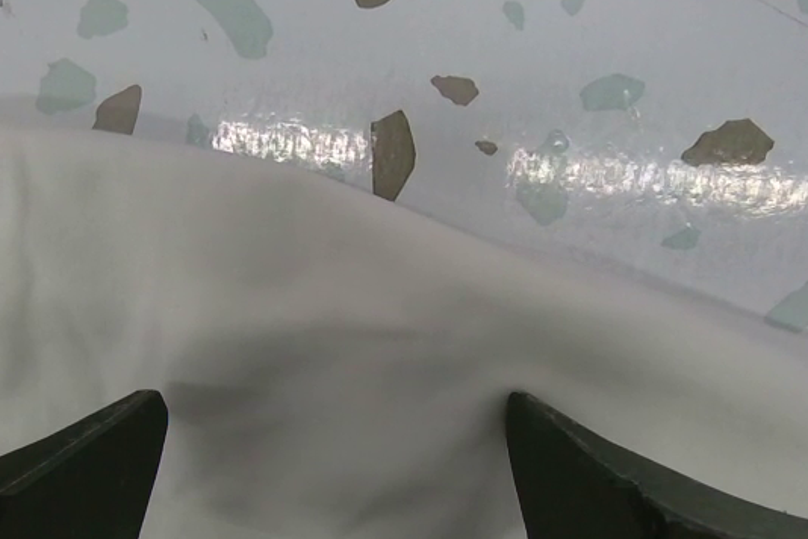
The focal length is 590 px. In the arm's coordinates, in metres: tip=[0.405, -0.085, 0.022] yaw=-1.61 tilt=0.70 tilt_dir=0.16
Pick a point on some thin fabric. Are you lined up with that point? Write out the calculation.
Thin fabric: pixel (335, 342)
Spot straight below the gripper: (337, 401)
Offset right in the picture ≈ -0.001 m
Offset up in the picture ≈ 0.015 m
Picture right, in the arm's axes = (cos(yaw), sin(yaw)) = (cos(-1.61), sin(-1.61)) = (-0.039, -0.999)
Picture up, in the arm's axes = (-sin(yaw), cos(yaw)) = (0.999, -0.039)
Move = offset right · picture right + offset up · picture up = -0.001 · (-0.039, -0.999) + 0.015 · (0.999, -0.039) = (0.015, 0.000) m
Goal = tip + move = (0.405, -0.085) + (0.015, 0.000) = (0.420, -0.085) m
Distance to move = √(0.015² + 0.000²) = 0.015 m
Lined up (within 0.02 m)? 0.015 < 0.02, so yes
